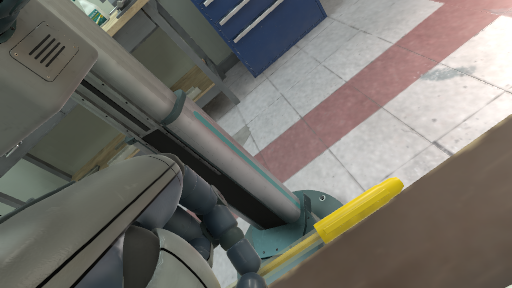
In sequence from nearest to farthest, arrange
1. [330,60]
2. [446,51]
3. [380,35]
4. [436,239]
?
[436,239] → [446,51] → [380,35] → [330,60]

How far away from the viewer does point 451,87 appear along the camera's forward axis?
3.872 feet

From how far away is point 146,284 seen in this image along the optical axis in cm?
7.3

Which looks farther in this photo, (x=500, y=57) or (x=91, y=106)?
(x=500, y=57)

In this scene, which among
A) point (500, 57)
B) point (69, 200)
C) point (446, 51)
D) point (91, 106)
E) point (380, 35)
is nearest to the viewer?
point (69, 200)

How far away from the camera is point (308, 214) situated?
3.496 feet

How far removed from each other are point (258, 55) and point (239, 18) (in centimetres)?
29.1

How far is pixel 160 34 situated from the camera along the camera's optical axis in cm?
227.0

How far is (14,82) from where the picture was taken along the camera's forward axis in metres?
0.398

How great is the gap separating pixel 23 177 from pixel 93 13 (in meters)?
1.690

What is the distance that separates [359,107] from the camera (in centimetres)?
141.2

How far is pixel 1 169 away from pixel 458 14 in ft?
9.125

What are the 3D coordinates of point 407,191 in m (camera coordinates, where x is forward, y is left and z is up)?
(0.207, -0.108, -0.034)

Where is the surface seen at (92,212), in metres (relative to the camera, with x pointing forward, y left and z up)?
(0.071, 0.040, -0.017)

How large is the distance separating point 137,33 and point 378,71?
4.437 ft

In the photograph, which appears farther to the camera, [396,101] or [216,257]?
[216,257]

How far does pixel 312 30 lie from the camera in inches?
83.05

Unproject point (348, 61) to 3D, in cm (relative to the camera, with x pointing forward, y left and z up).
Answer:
(166.4, -52.9, 47.2)

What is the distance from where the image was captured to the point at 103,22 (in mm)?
1924

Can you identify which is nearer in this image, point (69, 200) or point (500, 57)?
point (69, 200)

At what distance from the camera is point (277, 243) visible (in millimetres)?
1053

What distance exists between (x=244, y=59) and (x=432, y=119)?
1327 mm

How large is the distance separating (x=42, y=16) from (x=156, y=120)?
0.302 metres
